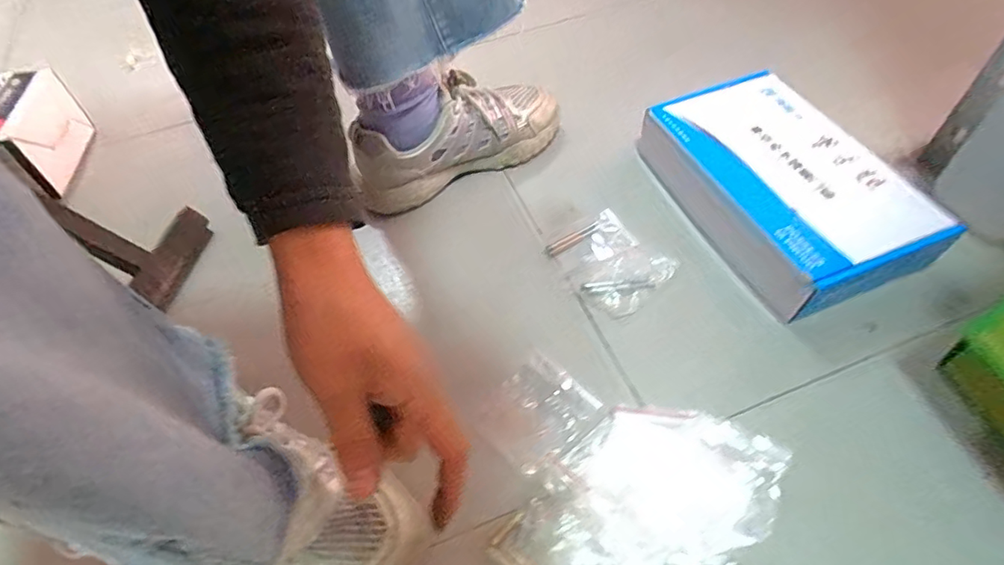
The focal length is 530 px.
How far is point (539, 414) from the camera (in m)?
0.403
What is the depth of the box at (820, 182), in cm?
50.8
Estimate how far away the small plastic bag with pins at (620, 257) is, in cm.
49.4
